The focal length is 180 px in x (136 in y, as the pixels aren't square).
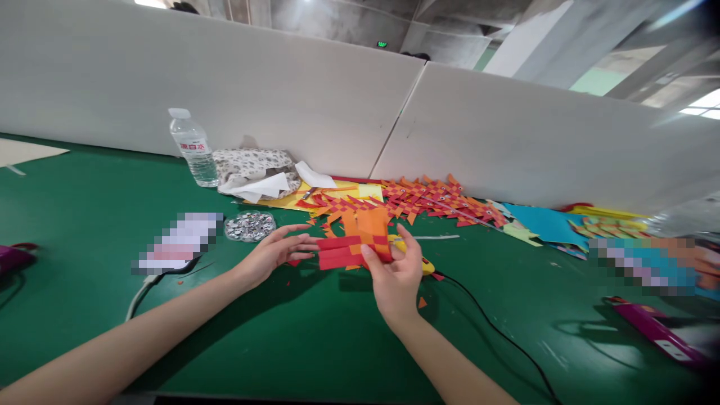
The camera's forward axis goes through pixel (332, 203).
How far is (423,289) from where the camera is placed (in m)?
0.313

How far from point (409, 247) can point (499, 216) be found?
533 mm

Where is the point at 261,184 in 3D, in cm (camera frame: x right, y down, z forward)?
(-17.8, -6.4, 44.0)

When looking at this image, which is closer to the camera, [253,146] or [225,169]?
[225,169]

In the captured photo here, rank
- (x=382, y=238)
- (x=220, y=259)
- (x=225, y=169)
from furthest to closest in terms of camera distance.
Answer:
(x=225, y=169) > (x=220, y=259) > (x=382, y=238)

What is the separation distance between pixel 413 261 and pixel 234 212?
0.386 meters

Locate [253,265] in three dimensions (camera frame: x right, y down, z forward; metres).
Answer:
(-0.100, 0.102, 0.220)

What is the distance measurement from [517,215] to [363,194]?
0.545 metres

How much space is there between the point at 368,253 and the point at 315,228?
18.3 centimetres

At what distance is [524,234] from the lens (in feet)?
1.672

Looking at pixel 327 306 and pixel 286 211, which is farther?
pixel 286 211

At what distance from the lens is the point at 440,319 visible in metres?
0.274

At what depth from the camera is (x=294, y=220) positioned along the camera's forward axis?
1.355 ft

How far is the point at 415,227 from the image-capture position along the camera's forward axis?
454 mm

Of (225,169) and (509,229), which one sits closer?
(225,169)

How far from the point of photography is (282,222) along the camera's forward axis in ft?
1.319

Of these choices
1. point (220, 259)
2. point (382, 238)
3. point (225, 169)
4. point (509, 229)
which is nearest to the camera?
point (382, 238)

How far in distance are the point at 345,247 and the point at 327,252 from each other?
0.094 ft

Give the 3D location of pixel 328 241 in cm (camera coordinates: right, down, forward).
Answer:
(-0.6, 7.4, 26.2)

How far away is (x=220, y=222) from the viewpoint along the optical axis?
1.198 feet

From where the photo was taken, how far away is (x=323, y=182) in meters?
0.557

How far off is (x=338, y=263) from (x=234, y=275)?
0.135 metres

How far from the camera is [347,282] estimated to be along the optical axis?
29.8cm
